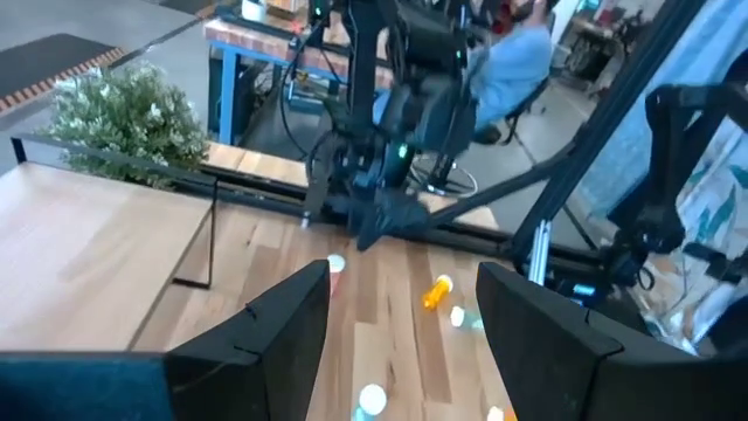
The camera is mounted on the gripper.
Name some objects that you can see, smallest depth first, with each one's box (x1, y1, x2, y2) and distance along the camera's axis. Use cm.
1. green potted plant: [41, 64, 208, 188], 46.1 cm
2. orange bottle: [423, 275, 453, 310], 61.2 cm

